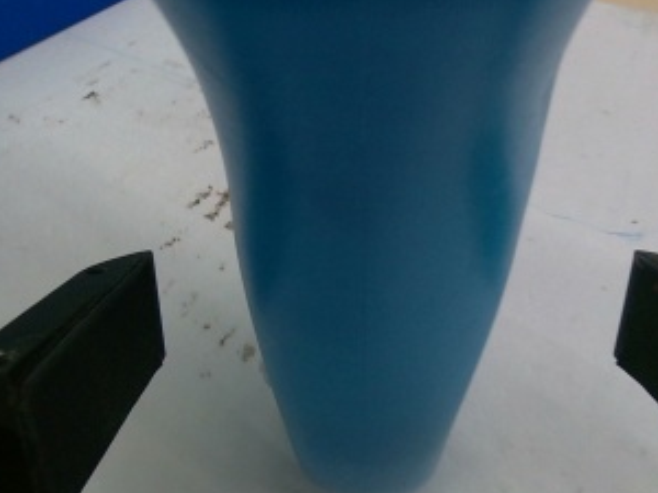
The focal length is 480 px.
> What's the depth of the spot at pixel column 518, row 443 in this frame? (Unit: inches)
The estimated depth of the spot at pixel column 518, row 443 from the camera is 5.6in.
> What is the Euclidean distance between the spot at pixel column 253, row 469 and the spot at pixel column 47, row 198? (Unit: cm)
A string stretched from the spot at pixel column 253, row 469 to the spot at pixel column 47, row 198 would measure 16.1cm.
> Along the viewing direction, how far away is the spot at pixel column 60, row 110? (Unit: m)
The range from the camera to the spot at pixel column 60, row 110 is 0.267m.
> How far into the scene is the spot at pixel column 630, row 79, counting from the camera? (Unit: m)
Looking through the camera, the spot at pixel column 630, row 79 is about 0.248m away.
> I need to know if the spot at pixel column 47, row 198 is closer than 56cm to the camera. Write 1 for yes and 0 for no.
1
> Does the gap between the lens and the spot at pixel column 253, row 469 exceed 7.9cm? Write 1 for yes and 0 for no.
1
